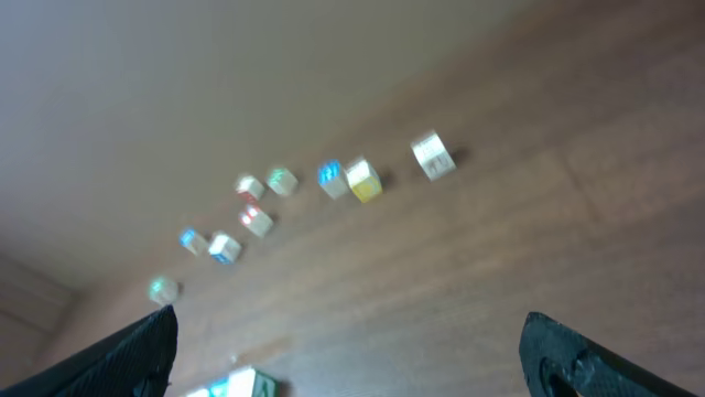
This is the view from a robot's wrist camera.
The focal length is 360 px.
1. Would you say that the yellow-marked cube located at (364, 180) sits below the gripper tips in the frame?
no
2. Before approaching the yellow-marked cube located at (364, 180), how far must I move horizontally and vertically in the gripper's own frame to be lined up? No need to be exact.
right: 0.02 m / down: 0.08 m
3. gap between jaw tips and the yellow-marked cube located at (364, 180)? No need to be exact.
0.33 m
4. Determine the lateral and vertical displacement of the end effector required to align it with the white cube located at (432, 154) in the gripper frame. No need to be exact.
right: 0.08 m / down: 0.04 m
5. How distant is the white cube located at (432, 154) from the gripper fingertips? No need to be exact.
0.30 m
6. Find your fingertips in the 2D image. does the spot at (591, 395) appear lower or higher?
lower
